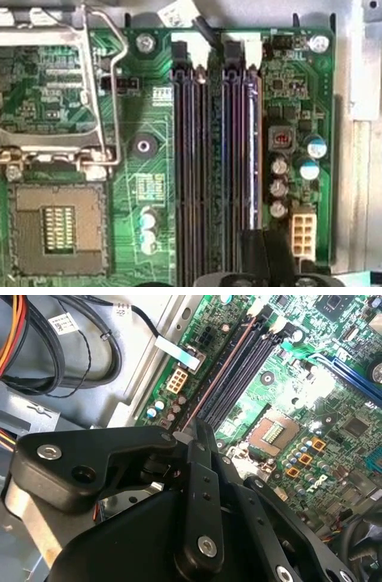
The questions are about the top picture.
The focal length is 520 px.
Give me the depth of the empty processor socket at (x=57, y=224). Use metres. approx. 0.232 m
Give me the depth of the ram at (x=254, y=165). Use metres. approx. 0.212 m
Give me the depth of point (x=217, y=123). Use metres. approx. 0.216 m
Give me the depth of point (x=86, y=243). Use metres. approx. 0.231 m
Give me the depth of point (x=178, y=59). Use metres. approx. 0.198 m
